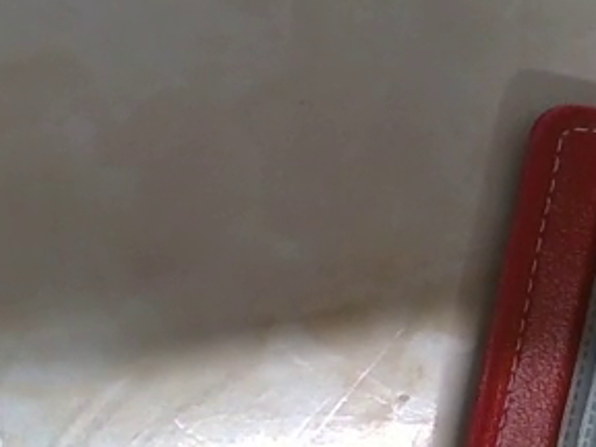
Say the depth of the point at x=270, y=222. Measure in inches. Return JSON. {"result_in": 4.5}
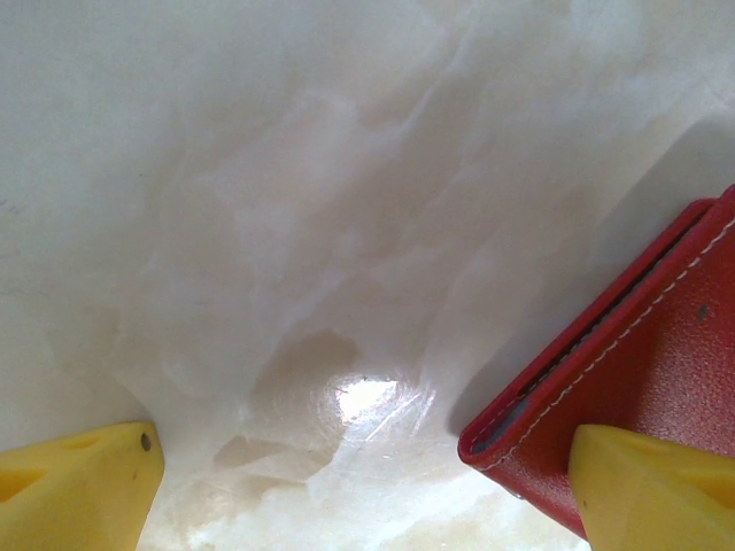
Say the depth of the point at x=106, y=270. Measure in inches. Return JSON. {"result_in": 3.1}
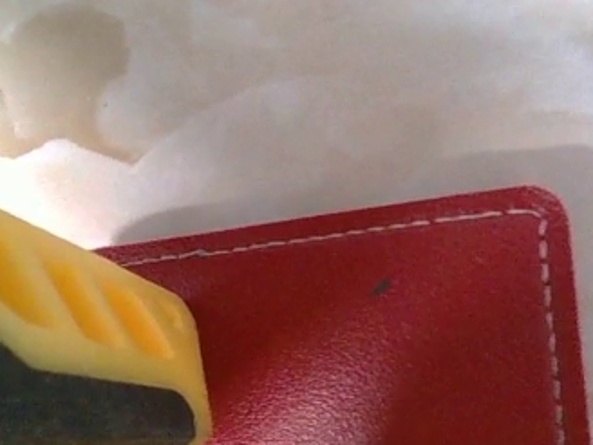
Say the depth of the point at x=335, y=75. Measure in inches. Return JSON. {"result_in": 4.3}
